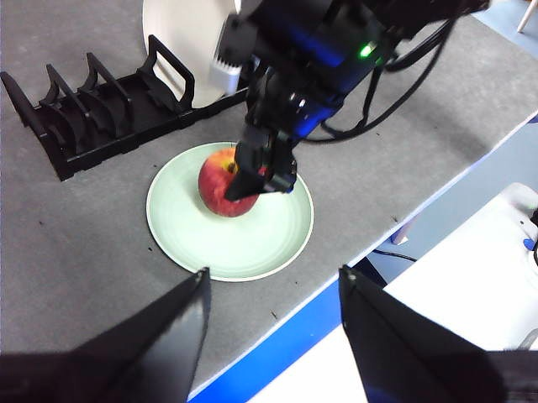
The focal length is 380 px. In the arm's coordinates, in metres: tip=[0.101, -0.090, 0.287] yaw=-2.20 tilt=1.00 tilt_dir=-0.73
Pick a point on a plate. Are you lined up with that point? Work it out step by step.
Plate: at (256, 253)
Where the gripper would land if lowered vertically: below the image
Offset right in the image ≈ 0.022 m
Offset up in the image ≈ 0.160 m
Image right, in the arm's axes = (cos(yaw), sin(yaw)) = (cos(-2.20), sin(-2.20)) = (-0.589, -0.808)
Image up, in the arm's axes = (-sin(yaw), cos(yaw)) = (0.808, -0.589)
Move = offset right × image right + offset up × image up = 0.022 × (-0.589, -0.808) + 0.160 × (0.808, -0.589) = (0.116, -0.112) m
Target = tip + move = (0.101, -0.090) + (0.116, -0.112) = (0.217, -0.202) m
Distance to move = √(0.116² + (-0.112)²) = 0.161 m
Lined up (within 0.02 m)? 0.161 ≥ 0.02, so no
